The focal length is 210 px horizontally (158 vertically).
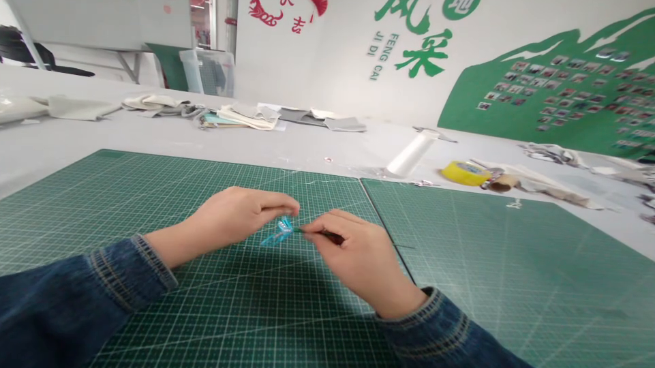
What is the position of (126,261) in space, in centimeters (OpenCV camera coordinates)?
(-16.6, 8.6, 15.6)

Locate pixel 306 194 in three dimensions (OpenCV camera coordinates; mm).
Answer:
(-48, 29, 450)

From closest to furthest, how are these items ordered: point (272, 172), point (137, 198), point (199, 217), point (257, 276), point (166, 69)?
point (199, 217) → point (257, 276) → point (137, 198) → point (272, 172) → point (166, 69)

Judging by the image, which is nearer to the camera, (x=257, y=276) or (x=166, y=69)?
(x=257, y=276)

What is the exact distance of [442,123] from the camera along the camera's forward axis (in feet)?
13.144

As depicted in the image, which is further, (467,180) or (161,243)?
(467,180)

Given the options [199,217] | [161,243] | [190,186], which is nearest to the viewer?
[161,243]

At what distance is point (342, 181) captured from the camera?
535 millimetres

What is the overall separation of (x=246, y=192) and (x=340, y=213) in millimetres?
113

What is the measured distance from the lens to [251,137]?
0.637 meters

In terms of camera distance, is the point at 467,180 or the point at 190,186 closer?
the point at 190,186

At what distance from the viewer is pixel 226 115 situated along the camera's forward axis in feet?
2.279

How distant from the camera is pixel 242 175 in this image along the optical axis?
1.468ft

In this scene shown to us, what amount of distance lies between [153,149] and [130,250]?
1.434ft

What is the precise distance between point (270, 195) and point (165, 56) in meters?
2.439

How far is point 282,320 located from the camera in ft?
0.788

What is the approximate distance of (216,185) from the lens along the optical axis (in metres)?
0.398

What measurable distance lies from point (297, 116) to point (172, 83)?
198.2 cm

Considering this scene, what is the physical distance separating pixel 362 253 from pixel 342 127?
827 mm

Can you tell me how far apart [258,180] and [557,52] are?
177.46 inches

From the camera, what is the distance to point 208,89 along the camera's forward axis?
210.8cm

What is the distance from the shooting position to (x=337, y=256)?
0.226 meters

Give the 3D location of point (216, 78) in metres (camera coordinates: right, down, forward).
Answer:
(-1.233, -1.550, 2.068)
